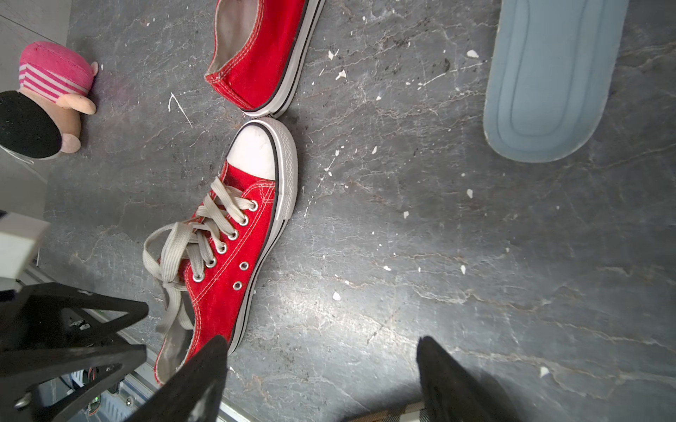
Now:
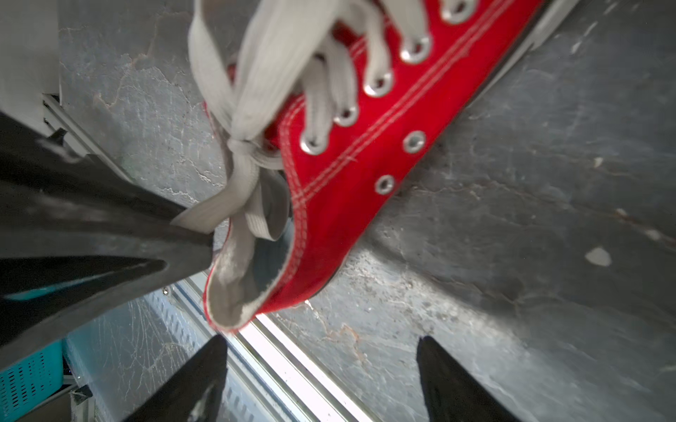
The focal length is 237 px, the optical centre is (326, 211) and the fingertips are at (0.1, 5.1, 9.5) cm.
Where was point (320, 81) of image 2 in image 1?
[196, 252]
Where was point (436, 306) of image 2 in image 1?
[291, 343]
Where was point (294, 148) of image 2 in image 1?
[190, 280]
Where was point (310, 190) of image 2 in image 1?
[199, 296]
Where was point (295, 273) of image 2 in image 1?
[199, 338]
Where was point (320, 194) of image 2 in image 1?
[204, 297]
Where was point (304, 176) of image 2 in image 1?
[196, 291]
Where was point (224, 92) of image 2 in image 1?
[156, 267]
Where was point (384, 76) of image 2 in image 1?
[223, 245]
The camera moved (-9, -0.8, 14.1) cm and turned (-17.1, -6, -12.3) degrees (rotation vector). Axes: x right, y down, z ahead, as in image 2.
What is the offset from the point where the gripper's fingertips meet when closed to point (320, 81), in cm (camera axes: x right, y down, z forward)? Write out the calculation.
Same point in image 1: (196, 252)
Lens distortion: small
With the camera's turn undone = (196, 252) rotated by (17.1, 6, 12.3) degrees = (228, 156)
Shift in x = 228 - 320 = -92 px
Pixels from centre = 228 - 326 = -98 px
Depth = (focal length · move right - pixels from centre · move ahead) / shift = (237 · (-9) - (-98) · 14.1) / (-92) = (-2133 - (-1381.8)) / (-92) = -751.2 / (-92) = 8.2 cm
Right of the camera ≈ -0.2 cm
Down from the camera ≈ -4.2 cm
From the fingertips = (right, down, depth) - fingertips = (-0.2, -4.2, 8.2) - (0.1, 5.1, 9.5) = (-0.3, -9.3, -1.3) cm
Between the fingers? no
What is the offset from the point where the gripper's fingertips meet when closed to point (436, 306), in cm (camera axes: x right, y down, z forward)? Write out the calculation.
Same point in image 1: (291, 343)
Lens distortion: small
With the camera's turn undone = (291, 343) rotated by (17.1, 6, 12.3) degrees = (301, 254)
Shift in x = 301 - 436 = -135 px
Pixels from centre = 301 - 326 = -25 px
Depth = (focal length · move right - pixels from centre · move ahead) / shift = (237 · (-9) - (-25) · 14.1) / (-135) = (-2133 - (-352.5)) / (-135) = -1780.5 / (-135) = 13.2 cm
Right of the camera ≈ 6.2 cm
Down from the camera ≈ 4.9 cm
From the fingertips = (right, down, depth) - fingertips = (6.2, 4.9, 13.2) - (0.1, 5.1, 9.5) = (6.1, -0.2, 3.7) cm
Between the fingers? no
